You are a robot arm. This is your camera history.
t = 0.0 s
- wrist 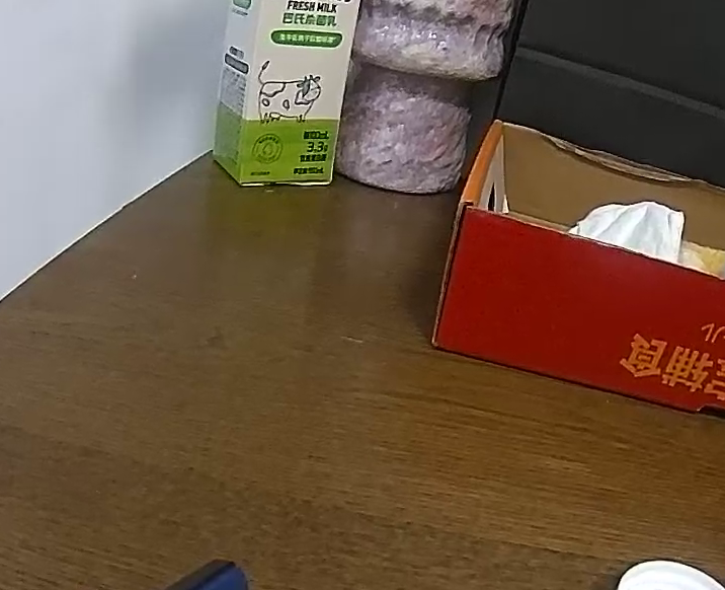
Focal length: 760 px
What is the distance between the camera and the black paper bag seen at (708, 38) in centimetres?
About 47.5 centimetres
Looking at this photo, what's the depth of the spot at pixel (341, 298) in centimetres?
About 38.6 centimetres
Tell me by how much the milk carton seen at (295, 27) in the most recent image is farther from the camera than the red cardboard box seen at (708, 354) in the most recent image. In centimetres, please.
About 17.1 centimetres
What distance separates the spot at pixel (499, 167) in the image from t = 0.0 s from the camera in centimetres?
About 48.6 centimetres
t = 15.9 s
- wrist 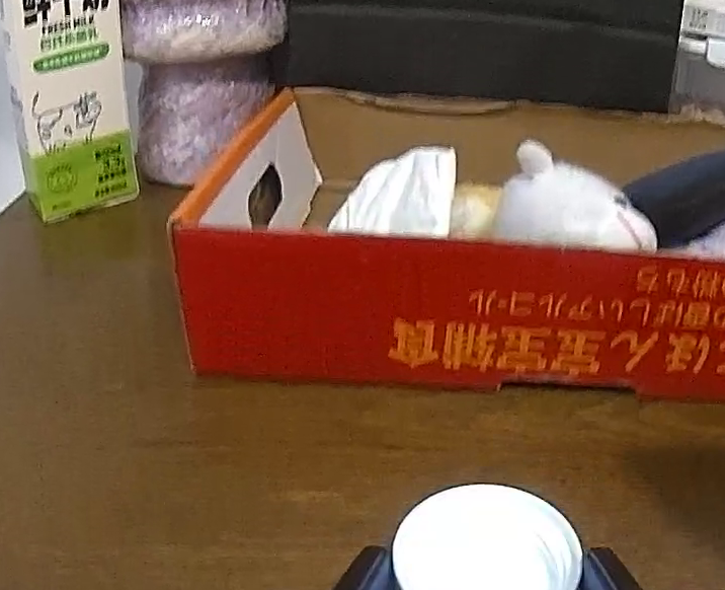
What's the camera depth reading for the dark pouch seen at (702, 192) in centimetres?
About 29.9 centimetres
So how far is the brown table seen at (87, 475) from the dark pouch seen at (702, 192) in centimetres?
About 27.6 centimetres
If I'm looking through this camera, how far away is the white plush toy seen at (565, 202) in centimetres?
About 27.3 centimetres
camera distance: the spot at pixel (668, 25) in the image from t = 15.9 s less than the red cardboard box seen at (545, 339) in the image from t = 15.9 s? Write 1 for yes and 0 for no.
0
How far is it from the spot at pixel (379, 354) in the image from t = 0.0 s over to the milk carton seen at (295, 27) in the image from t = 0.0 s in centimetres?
About 25.8 centimetres
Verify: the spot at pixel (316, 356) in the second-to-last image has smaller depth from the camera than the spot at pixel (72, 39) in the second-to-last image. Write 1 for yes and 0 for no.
1
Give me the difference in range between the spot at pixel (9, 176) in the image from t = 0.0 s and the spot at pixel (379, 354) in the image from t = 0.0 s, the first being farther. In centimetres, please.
About 41.3 centimetres
